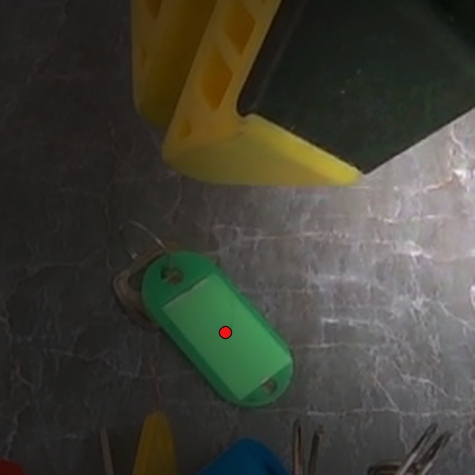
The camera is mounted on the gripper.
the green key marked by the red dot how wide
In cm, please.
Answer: 2.2 cm
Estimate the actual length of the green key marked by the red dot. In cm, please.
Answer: 5.0 cm
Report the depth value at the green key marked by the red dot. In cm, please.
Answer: 19.6 cm
